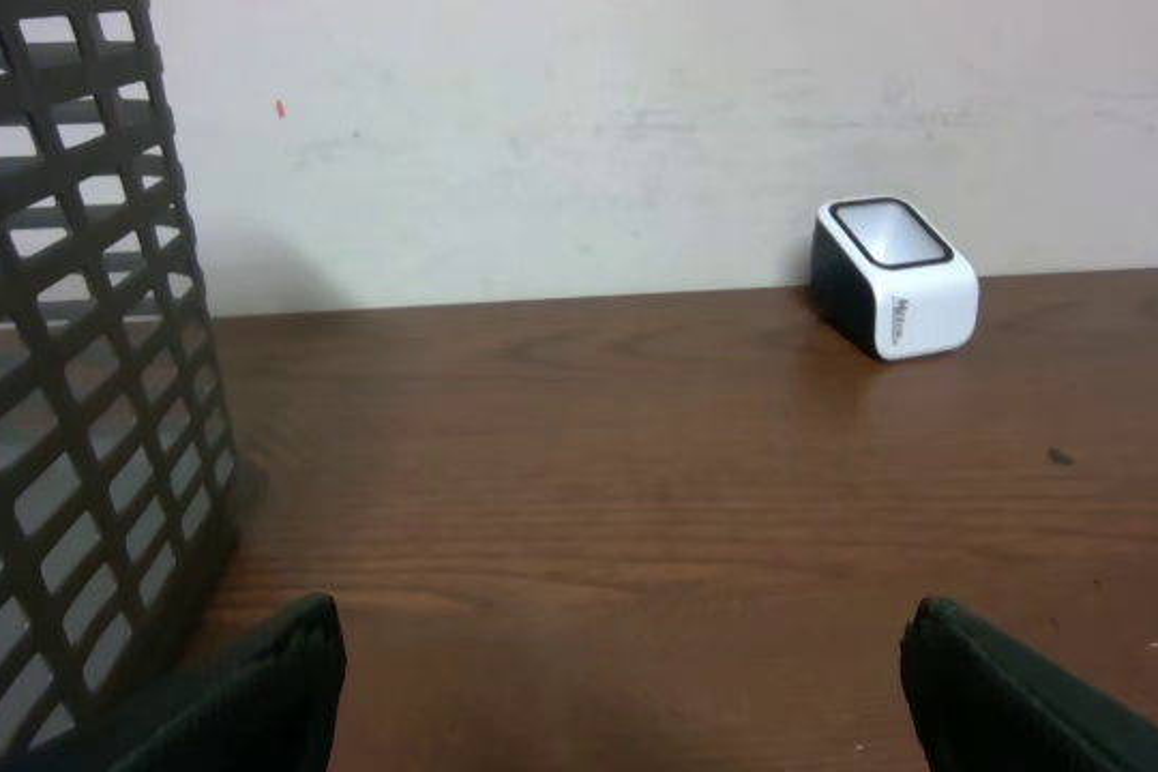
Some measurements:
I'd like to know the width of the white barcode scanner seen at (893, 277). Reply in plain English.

Somewhere near 4.9 inches.

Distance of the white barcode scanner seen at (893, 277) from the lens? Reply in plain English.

Depth: 19.0 inches.

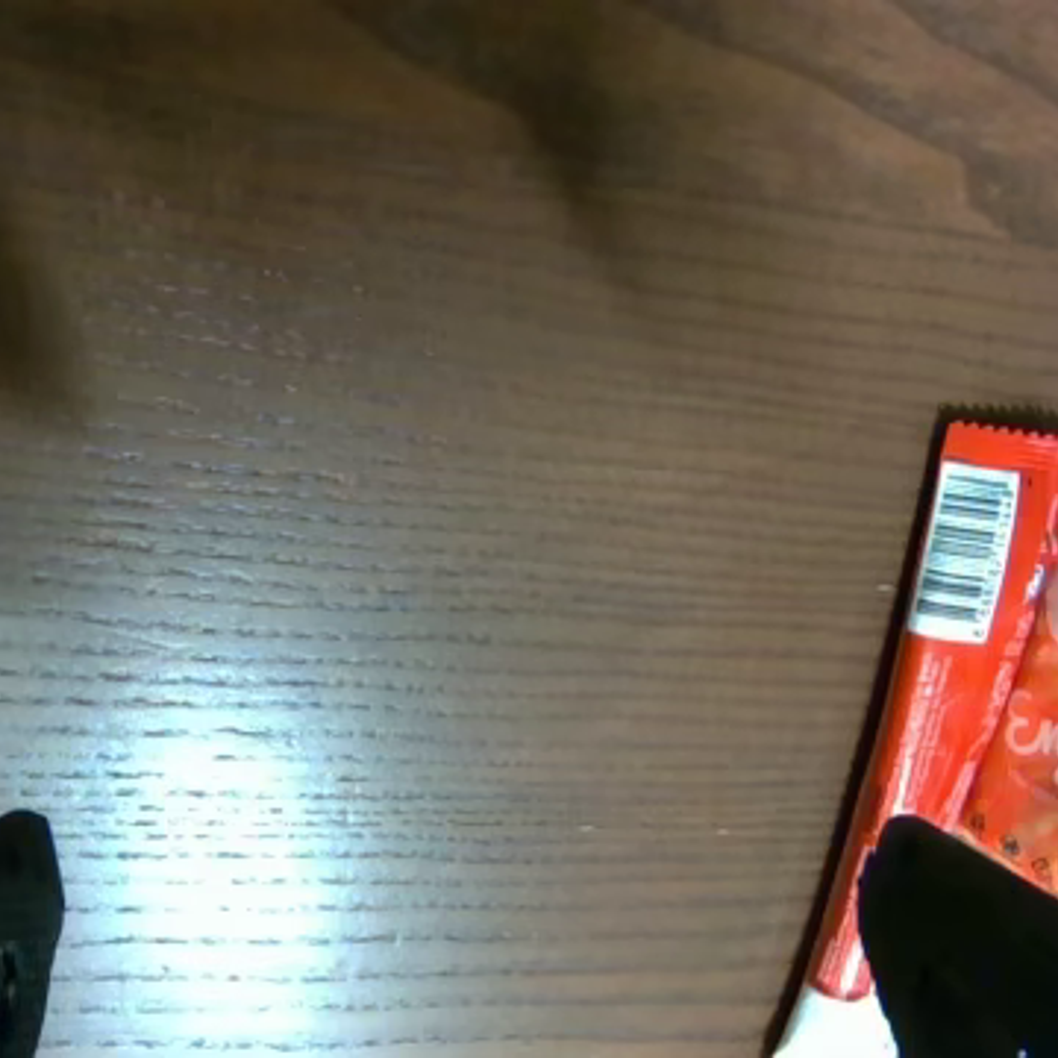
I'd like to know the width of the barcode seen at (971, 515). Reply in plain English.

Somewhere near 0.6 inches.

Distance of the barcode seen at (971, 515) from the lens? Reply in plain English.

Depth: 7.0 inches.

